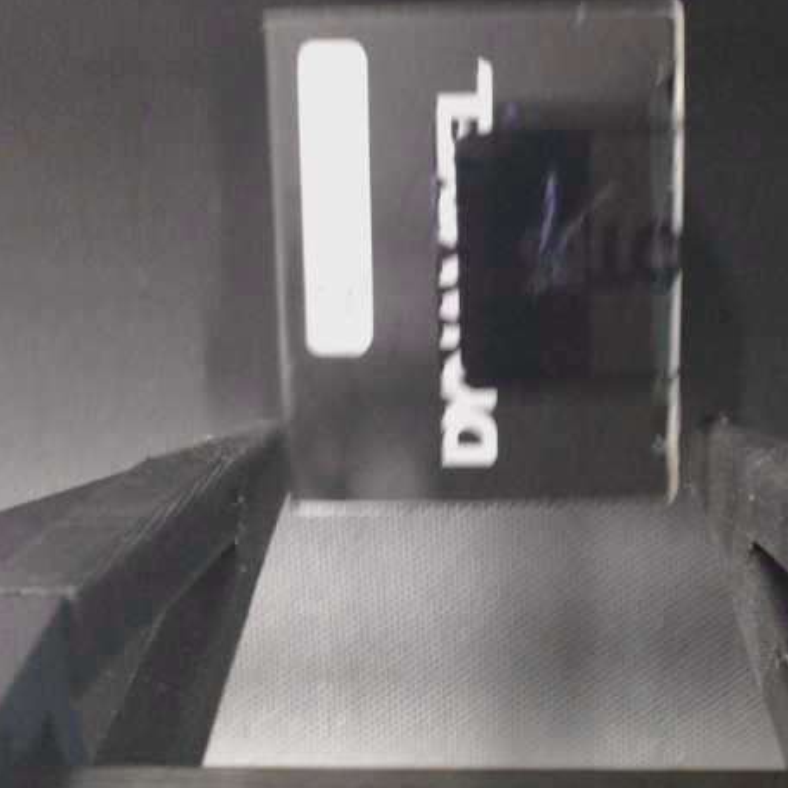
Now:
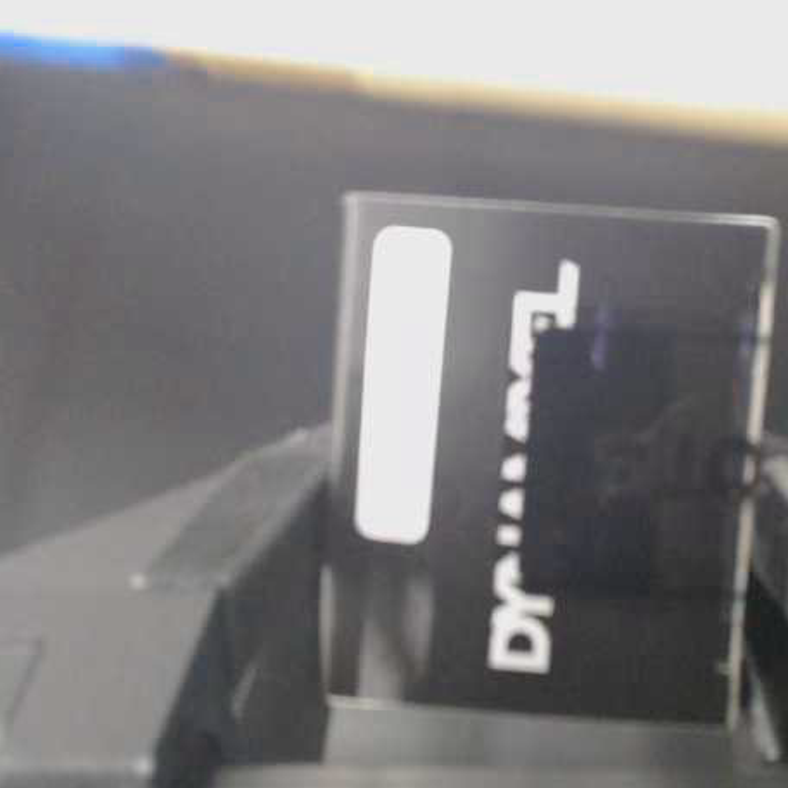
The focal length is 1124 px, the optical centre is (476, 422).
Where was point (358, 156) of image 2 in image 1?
out of view
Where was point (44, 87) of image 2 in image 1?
out of view
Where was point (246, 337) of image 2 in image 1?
out of view
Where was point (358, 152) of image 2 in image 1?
out of view
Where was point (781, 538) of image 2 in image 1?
on the gripper
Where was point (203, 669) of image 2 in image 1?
on the gripper
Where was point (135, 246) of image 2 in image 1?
out of view
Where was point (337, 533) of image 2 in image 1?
moved
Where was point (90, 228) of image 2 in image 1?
out of view
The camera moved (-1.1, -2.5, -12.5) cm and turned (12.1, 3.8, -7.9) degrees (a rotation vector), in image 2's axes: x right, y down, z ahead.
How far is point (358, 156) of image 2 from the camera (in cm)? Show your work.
In image 1: out of view, so can't triangulate
Estimated depth ≈ 32.2 cm
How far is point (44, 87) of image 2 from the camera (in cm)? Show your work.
In image 1: out of view, so can't triangulate
Estimated depth ≈ 31.7 cm
